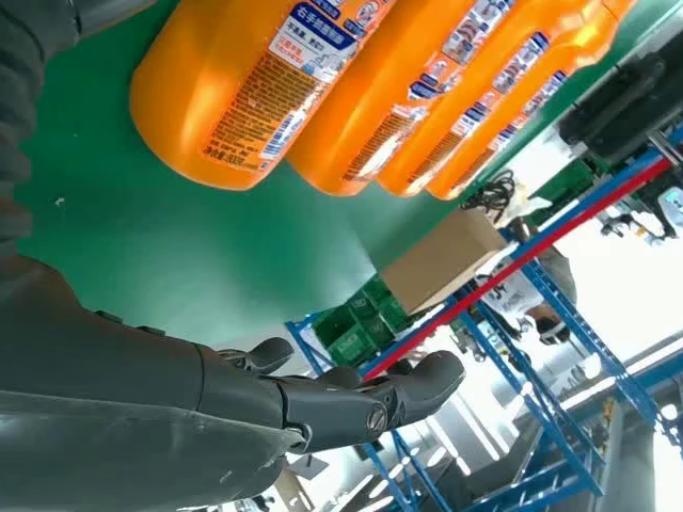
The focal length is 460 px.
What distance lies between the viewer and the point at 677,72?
2.837 feet

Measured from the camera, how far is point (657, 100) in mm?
870

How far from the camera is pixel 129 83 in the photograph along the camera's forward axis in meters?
0.266

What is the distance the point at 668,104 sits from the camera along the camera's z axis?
34.42 inches
